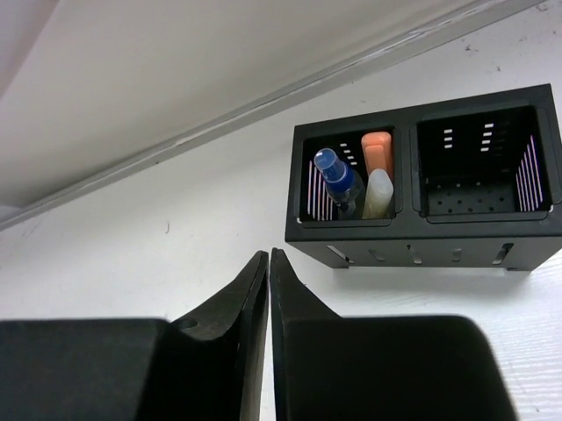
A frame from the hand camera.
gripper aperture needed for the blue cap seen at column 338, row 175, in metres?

Approximately 0.018 m.

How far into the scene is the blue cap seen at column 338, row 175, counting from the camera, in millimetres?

Maybe 261 mm.

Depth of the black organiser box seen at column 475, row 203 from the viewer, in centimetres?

The depth is 32.0 cm.

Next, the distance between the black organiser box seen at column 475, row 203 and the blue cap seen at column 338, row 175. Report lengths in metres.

About 0.151 m, straight-line.

